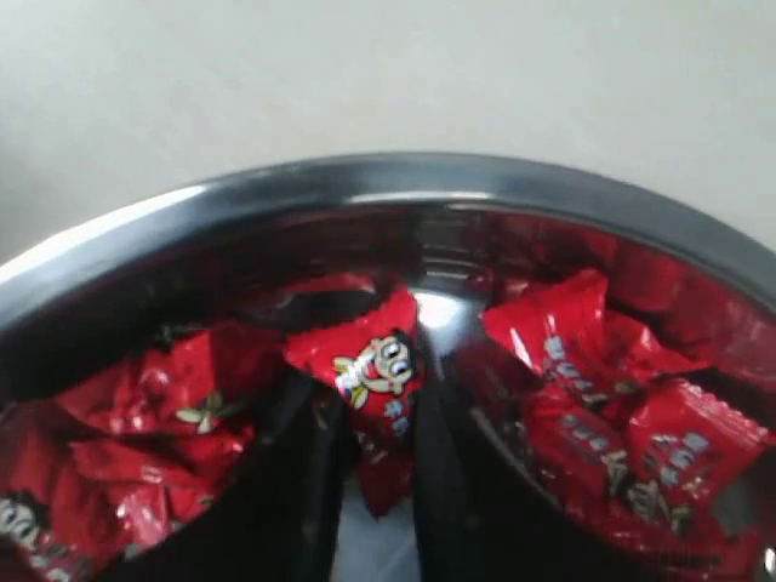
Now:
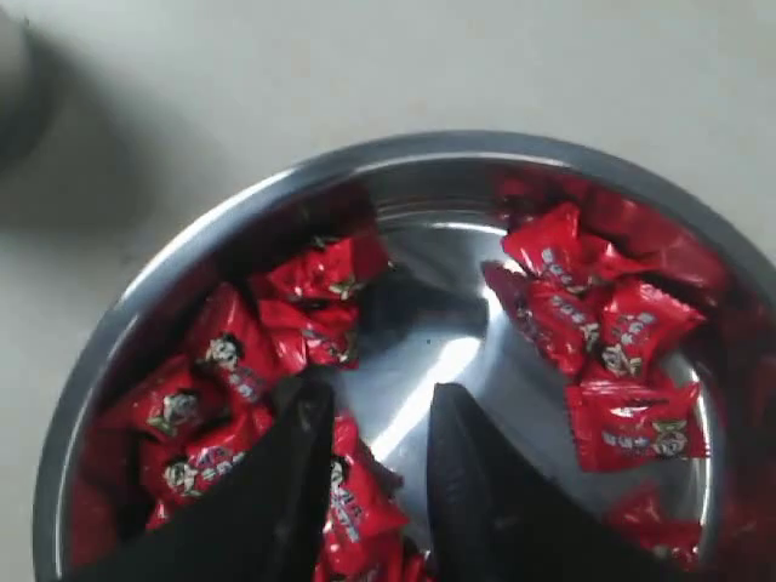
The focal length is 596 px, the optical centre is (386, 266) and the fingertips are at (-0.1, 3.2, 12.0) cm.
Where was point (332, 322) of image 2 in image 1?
[208, 457]
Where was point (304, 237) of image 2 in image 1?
[152, 323]
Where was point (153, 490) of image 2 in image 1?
out of view
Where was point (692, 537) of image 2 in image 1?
out of view
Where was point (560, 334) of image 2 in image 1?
[572, 470]
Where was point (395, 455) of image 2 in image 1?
out of view
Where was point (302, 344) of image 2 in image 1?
[159, 498]
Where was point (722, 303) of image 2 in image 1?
out of view
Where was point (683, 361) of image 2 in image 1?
[740, 498]
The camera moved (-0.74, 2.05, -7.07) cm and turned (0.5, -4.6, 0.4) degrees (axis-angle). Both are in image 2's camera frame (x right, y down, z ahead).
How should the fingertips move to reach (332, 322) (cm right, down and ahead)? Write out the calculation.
Match in image 1: (208, 457)
Lens distortion: small
Without the rotation = (208, 457) rotated by (-0.5, 4.6, -0.4) degrees = (260, 460)
Disparity in y = 460 - 322 = 138 px
Pixels from centre = 460 - 266 = 194 px
Depth = (focal length * move down - pixels from centre * move ahead) / disparity = (596 * 2.05 - 194 * (-7.07)) / 138 = (1221.8 - (-1371.58)) / 138 = 2593.38 / 138 = 18.8 cm
Right of the camera = (x - centre x) * depth / focal length = (332 - 386) * 18.8 / 596 = -1.7 cm
Down from the camera = (y - centre y) * depth / focal length = (322 - 266) * 18.8 / 596 = 1.8 cm
From the fingertips = (right, down, depth) - fingertips = (-1.7, 1.8, 18.8) - (-0.1, 3.2, 12.0) = (-1.6, -1.4, 6.8) cm
Between the fingers? no
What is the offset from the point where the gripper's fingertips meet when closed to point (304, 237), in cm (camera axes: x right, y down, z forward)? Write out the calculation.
Match in image 1: (152, 323)
Lens distortion: small
Without the rotation = (152, 323) rotated by (-0.5, 4.6, -0.4) degrees = (206, 328)
Disparity in x = 206 - 304 = -98 px
Pixels from centre = 206 - 386 = -180 px
Depth = (focal length * move right - pixels from centre * move ahead) / disparity = (596 * (-0.74) - (-180) * (-7.07)) / (-98) = (-441.04 - 1272.6) / (-98) = -1713.64 / (-98) = 17.5 cm
Right of the camera = (x - centre x) * depth / focal length = (304 - 386) * 17.5 / 596 = -2.4 cm
Down from the camera = (y - centre y) * depth / focal length = (237 - 266) * 17.5 / 596 = -0.9 cm
From the fingertips = (right, down, depth) - fingertips = (-2.4, -0.9, 17.5) - (-0.1, 3.2, 12.0) = (-2.3, -4.1, 5.5) cm
Between the fingers? no
